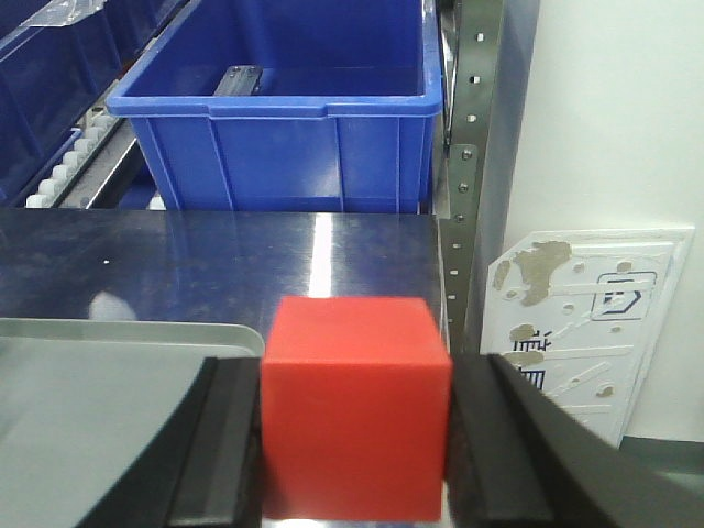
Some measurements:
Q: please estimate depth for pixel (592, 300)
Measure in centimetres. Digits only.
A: 93.3
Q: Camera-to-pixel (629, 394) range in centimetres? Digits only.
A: 104.8
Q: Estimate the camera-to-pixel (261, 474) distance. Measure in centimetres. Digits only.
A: 9.7
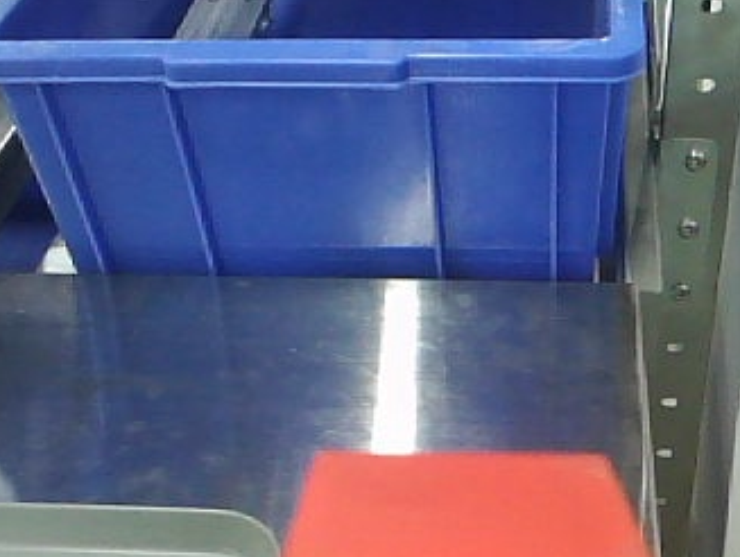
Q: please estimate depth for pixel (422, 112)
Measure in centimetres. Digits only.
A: 57.9
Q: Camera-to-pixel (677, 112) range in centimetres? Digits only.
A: 69.2
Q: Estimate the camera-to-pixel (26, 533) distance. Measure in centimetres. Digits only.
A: 46.7
